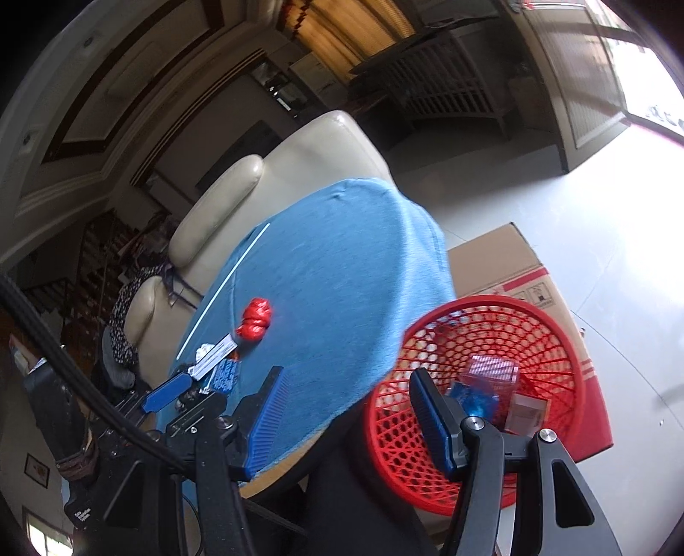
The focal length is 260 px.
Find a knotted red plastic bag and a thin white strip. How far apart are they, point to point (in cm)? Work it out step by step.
Knotted red plastic bag: at (257, 313), depth ≈ 42.5 cm
Thin white strip: at (248, 249), depth ≈ 83.2 cm
Difference across the image ≈ 26.6 cm
Depth difference = 83.2 − 42.5 = 40.7 cm
Total distance = √(difference across the image² + depth difference²) = √(26.6² + 40.7²) = 48.6 cm
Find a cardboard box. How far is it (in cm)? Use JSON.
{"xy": [499, 263], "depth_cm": 42.0}
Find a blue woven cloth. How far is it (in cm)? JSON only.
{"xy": [350, 265], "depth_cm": 39.1}
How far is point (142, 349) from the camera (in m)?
0.994
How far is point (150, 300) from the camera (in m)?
0.918
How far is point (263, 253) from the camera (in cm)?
69.9
